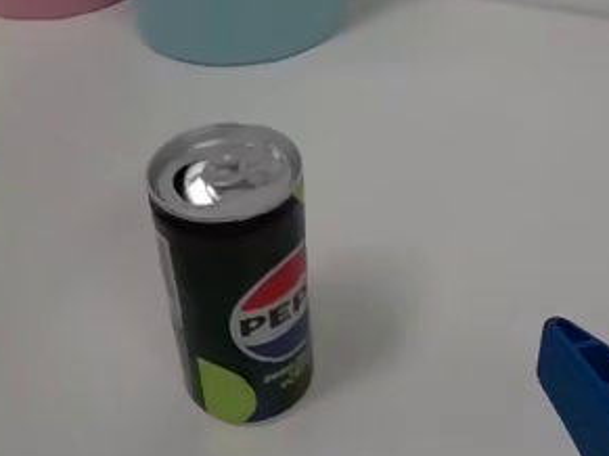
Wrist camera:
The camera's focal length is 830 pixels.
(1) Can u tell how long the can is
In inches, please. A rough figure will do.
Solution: ~4 inches.
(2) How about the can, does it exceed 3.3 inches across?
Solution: Nope.
